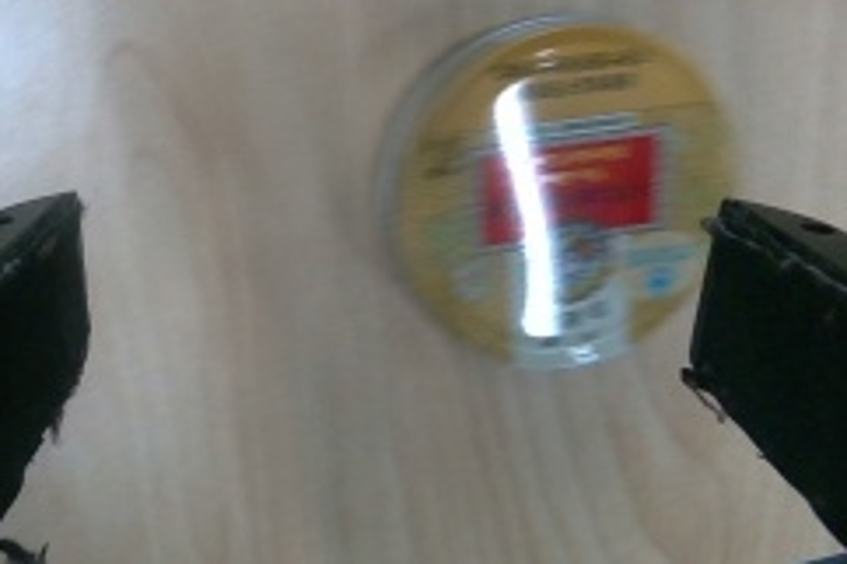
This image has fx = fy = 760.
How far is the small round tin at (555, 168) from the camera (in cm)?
14.7
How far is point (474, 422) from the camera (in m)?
0.185
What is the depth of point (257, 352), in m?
0.171
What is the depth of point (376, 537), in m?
0.191
